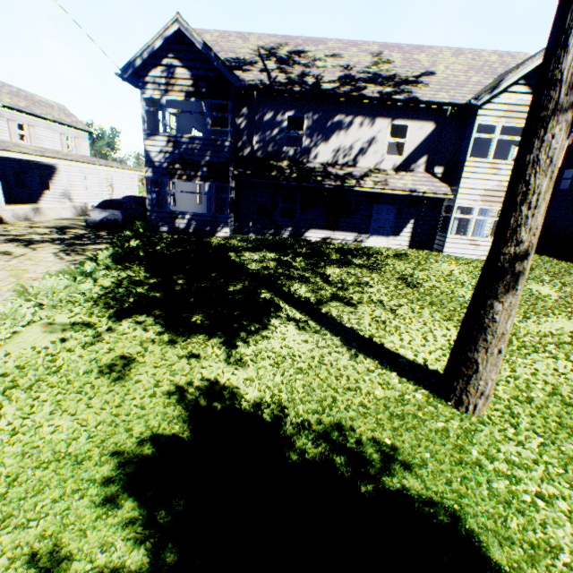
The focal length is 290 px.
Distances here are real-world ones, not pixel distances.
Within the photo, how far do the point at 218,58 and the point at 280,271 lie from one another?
31.1ft

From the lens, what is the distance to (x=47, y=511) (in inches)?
127

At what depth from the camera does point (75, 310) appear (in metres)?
7.18

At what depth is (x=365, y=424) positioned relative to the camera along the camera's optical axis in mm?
4645

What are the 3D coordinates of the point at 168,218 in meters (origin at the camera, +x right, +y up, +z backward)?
(-6.00, 3.44, -14.59)

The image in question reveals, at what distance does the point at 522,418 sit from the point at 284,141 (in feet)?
45.8

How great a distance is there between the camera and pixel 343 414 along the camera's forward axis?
4832 mm

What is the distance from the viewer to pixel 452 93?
13703 millimetres

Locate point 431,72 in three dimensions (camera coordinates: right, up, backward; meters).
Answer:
(7.53, 11.13, -14.93)

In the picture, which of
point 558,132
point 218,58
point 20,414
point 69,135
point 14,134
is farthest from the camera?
point 69,135

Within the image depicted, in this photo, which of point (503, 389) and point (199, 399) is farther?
point (503, 389)

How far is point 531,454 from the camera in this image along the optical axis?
14.6 feet

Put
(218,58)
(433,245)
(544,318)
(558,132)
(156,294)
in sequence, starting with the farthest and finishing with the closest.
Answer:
1. (433,245)
2. (218,58)
3. (544,318)
4. (156,294)
5. (558,132)

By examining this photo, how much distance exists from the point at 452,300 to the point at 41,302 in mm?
11254

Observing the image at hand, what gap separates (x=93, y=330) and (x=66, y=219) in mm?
17567

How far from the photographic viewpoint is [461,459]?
4.21 m

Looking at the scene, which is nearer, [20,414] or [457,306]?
[20,414]

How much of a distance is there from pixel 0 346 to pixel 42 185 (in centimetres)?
2299

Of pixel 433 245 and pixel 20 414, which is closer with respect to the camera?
pixel 20 414

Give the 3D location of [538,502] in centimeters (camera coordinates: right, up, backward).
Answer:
(328, -281, -372)

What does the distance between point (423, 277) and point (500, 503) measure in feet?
28.3

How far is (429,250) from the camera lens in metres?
15.0

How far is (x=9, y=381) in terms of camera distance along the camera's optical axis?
4.89 metres
